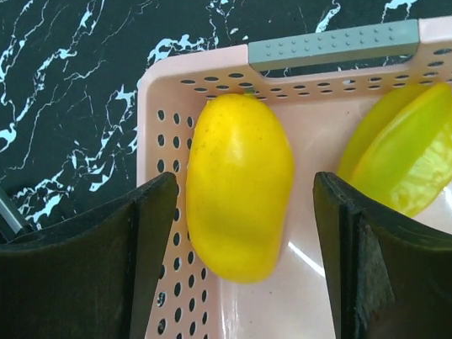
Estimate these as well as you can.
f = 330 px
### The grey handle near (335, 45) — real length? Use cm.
Estimated 8 centimetres.

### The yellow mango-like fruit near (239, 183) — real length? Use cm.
Estimated 11 centimetres.

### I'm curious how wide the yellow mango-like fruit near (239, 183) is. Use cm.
roughly 6 centimetres

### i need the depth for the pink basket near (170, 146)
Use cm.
Somewhere near 20 centimetres.

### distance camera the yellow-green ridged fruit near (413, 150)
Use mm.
Somewhere near 169 millimetres.

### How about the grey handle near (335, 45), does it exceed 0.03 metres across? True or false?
false

